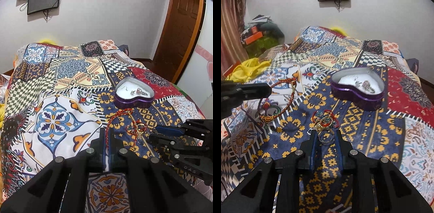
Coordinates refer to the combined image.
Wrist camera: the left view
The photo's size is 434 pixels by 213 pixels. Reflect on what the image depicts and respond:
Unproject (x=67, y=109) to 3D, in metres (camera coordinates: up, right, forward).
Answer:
(-0.006, -0.079, 0.193)

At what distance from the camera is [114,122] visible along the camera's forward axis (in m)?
0.207

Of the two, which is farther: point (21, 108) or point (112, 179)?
point (21, 108)

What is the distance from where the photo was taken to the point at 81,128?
0.563 feet

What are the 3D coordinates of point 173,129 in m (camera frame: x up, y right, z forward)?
(-0.043, 0.120, 0.150)

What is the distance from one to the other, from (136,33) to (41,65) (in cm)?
168.5

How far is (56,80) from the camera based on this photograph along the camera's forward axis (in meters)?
0.282

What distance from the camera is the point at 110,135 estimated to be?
0.103 meters

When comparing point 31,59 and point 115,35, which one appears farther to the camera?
point 115,35

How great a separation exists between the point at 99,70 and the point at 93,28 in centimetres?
123.9

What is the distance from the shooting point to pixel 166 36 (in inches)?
53.61

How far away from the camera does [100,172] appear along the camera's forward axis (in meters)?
0.068

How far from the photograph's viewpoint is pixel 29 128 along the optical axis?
16.2cm

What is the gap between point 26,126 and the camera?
16.7cm

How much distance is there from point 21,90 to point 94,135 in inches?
14.98

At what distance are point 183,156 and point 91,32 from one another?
5.065 feet

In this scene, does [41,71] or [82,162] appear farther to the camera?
[41,71]
